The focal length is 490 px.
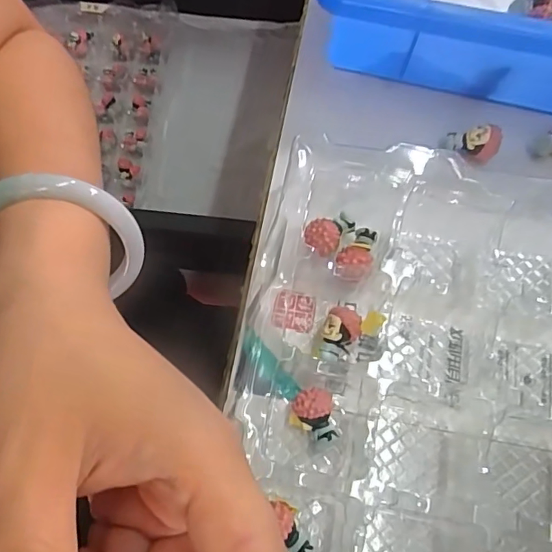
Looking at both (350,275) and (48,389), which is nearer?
(48,389)

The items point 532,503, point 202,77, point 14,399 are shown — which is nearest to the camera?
point 14,399

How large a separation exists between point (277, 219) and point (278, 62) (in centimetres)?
50.9

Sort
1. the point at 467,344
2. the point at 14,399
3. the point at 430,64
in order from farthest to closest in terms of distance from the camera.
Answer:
the point at 430,64 → the point at 467,344 → the point at 14,399

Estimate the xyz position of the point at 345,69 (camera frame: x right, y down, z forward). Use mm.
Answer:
(44, -134, 344)

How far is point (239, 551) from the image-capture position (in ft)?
0.313

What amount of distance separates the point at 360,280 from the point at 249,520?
0.610 ft

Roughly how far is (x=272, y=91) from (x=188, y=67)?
128 mm

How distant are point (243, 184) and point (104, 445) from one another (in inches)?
23.90

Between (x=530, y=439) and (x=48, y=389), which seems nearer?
(x=48, y=389)

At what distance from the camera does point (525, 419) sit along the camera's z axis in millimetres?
255

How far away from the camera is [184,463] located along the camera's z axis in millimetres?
105

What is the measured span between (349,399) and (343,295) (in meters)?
0.057

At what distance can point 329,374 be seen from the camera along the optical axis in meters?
0.256

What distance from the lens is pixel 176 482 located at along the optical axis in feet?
0.344

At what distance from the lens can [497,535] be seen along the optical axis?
23.0 cm

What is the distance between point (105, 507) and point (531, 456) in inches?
8.32

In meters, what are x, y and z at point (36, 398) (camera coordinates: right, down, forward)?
(-0.055, 0.028, 0.105)

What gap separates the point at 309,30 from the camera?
0.371 m

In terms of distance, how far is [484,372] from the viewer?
264 millimetres

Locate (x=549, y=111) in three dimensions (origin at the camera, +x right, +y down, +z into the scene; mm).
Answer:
(165, -99, 330)

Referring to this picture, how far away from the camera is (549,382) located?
264 millimetres

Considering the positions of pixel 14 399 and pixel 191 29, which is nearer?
pixel 14 399
